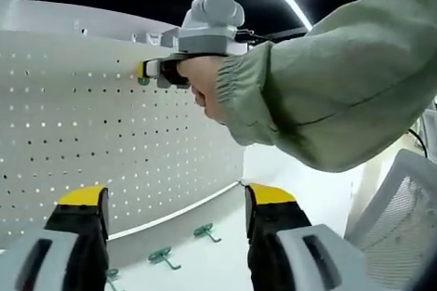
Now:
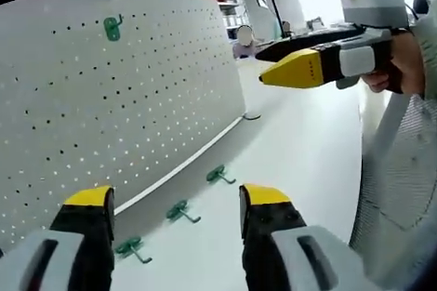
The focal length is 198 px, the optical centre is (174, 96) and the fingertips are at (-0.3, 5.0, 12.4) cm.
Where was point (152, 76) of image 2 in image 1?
[157, 116]
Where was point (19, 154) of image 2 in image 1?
[17, 158]
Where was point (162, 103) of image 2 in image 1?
[162, 146]
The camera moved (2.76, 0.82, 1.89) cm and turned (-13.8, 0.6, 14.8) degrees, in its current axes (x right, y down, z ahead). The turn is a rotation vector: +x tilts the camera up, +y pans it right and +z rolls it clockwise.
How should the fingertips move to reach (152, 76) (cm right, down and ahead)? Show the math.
Same point in image 1: (157, 116)
Lens distortion: small
With the camera's turn undone = (157, 116) rotated by (13.8, -0.6, -14.8) degrees = (154, 73)
Disparity in y = 73 - 76 = -3 px, too small to triangulate
Estimated depth ≈ 37.2 cm
Right of the camera ≈ -4.3 cm
Down from the camera ≈ -3.7 cm
From the fingertips = (right, down, depth) - fingertips = (-4.3, -3.7, 37.2) - (-0.3, 5.0, 12.4) = (-4.0, -8.7, 24.8) cm
If I closed now, would that point be between the fingertips? no
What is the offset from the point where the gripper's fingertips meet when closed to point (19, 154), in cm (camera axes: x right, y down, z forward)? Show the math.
Same point in image 1: (17, 158)
Lens distortion: too large to triangulate
Estimated depth ≈ 21.4 cm
Right of the camera ≈ -22.8 cm
Down from the camera ≈ 8.6 cm
From the fingertips = (right, down, depth) - fingertips = (-22.8, 8.6, 21.4) - (-0.3, 5.0, 12.4) = (-22.5, 3.6, 9.0) cm
If I closed now, would that point be between the fingertips? no
